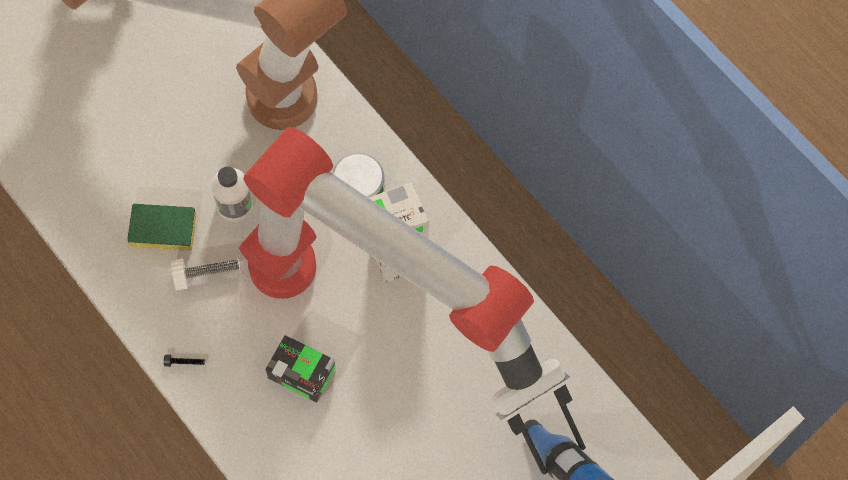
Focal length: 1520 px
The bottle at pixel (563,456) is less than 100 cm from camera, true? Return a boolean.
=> false
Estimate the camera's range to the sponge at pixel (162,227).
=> About 242 cm.
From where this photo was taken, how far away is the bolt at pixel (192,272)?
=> Approximately 239 cm.
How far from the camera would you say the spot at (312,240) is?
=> It's about 232 cm away.
